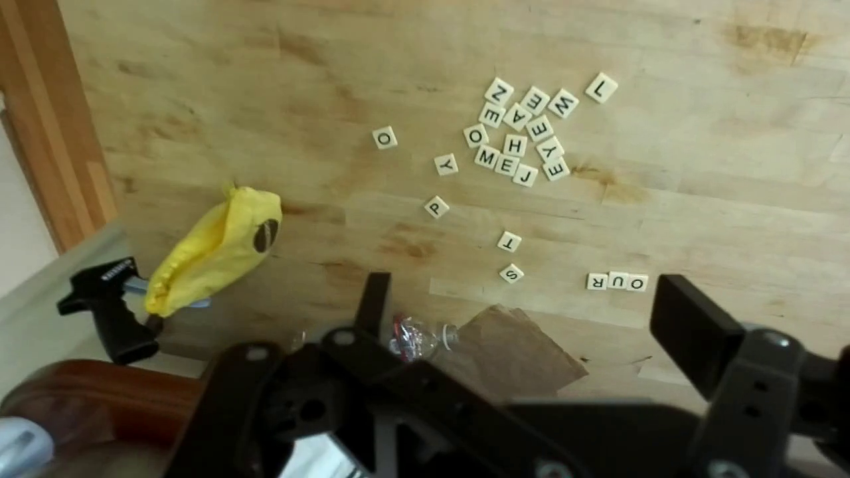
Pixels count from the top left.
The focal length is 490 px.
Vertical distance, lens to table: 418 millimeters
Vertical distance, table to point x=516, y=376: 21 millimeters
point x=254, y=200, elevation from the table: 44 millimeters
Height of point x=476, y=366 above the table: 22 millimeters
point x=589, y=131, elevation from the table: 0 millimeters
